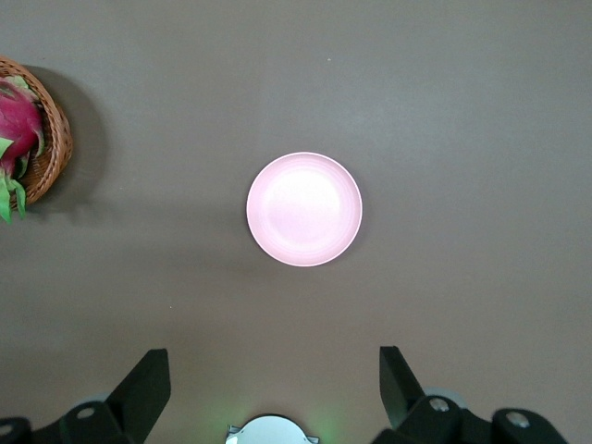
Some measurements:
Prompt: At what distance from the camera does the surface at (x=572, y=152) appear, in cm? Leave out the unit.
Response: 59.6

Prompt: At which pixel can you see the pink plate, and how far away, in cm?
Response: (x=303, y=208), 62.1 cm

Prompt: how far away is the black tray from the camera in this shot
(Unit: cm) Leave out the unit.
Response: not visible

